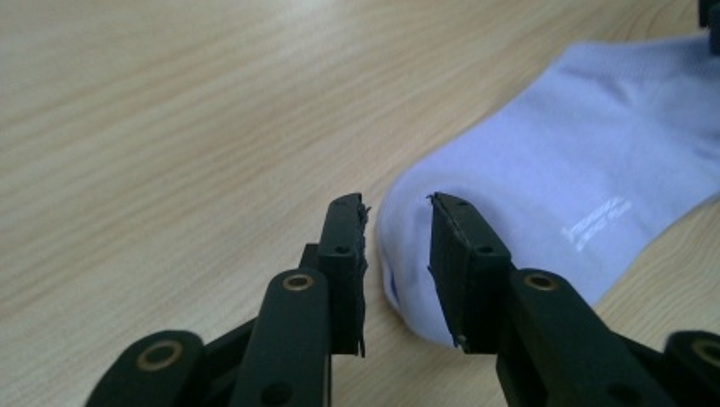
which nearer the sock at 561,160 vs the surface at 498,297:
surface at 498,297
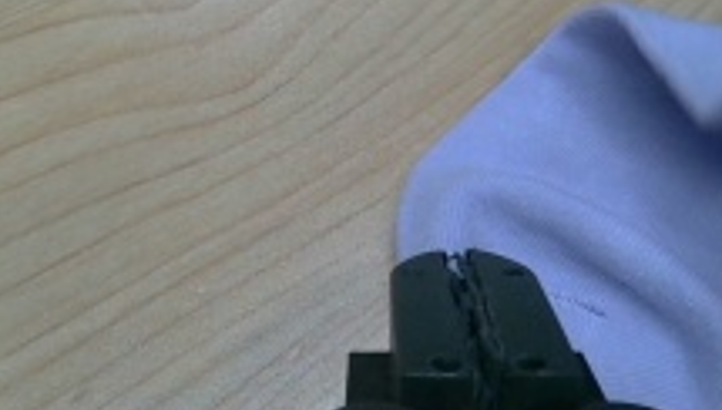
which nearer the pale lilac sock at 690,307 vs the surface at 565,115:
pale lilac sock at 690,307
